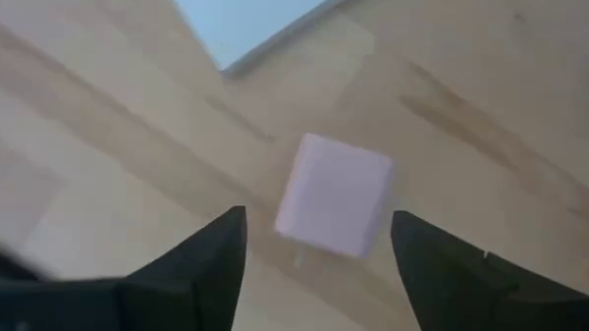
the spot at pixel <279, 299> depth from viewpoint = 16.4 centimetres
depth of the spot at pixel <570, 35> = 14.3 centimetres
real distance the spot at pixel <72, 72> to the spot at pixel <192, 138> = 6.6 centimetres
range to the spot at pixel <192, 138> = 15.5 centimetres
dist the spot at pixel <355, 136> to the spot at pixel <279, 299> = 9.2 centimetres
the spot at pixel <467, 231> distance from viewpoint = 15.6 centimetres
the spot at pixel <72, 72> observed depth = 15.3 centimetres
